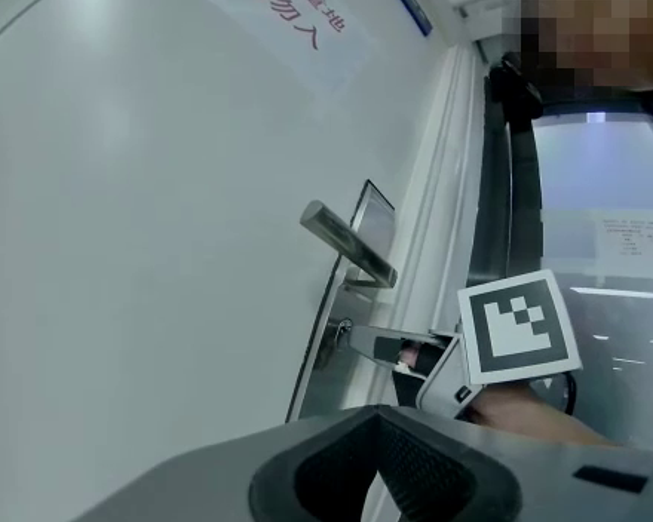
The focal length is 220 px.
Question: whats closer to the camera the spot at [389, 418] or the handle seen at [346, 243]
Answer: the spot at [389, 418]

Question: whats closer to the camera the spot at [546, 264] or the spot at [279, 319]
Answer: the spot at [279, 319]

Question: whats closer to the camera the spot at [211, 211] or the spot at [322, 410]
Answer: the spot at [211, 211]

Question: Tell me how far into the scene the spot at [244, 108] sits, measured from the camera. A rough figure will do.
Answer: 204 millimetres

